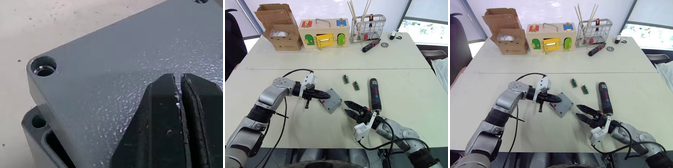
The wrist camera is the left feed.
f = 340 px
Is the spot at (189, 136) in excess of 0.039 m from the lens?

yep

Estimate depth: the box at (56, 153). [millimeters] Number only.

109

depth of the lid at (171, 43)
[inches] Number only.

4.6

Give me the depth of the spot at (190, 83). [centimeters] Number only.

9.3

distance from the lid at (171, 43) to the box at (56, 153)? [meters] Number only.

0.053

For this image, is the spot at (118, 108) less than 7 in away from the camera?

yep

